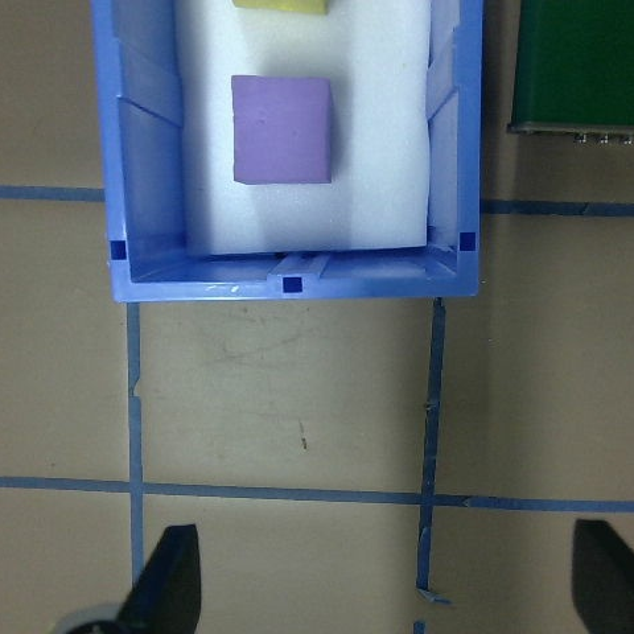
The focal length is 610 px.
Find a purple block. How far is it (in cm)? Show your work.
Pixel: (281, 112)
Edges: (281, 78), (281, 182)
Span in pixels = 182 − 78 = 104 px
Real span ≈ 6.0 cm
Depth = focal length × real span / span in pixels = 610 × 6.0 / 104 = 35.2 cm
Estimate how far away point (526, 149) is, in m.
0.45
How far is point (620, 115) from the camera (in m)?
0.38
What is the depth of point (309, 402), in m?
0.49
